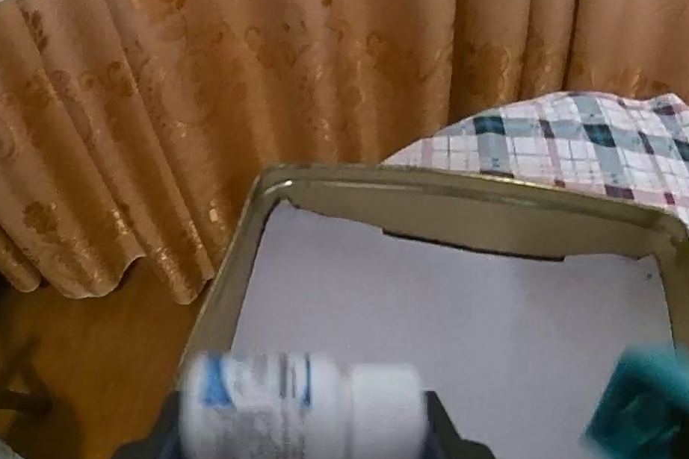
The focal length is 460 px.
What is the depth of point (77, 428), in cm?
82.5
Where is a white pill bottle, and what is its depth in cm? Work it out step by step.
Location: (279, 421)
Edges: (179, 423), (427, 423)
Size in the image = 427 - 179 = 248 px
Actual size ≈ 5.2 cm
Distance from the camera = focal length · actual size / size in the image = 460 · 5.2 / 248 = 9.6 cm
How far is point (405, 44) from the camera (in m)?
0.453
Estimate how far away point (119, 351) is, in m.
0.912
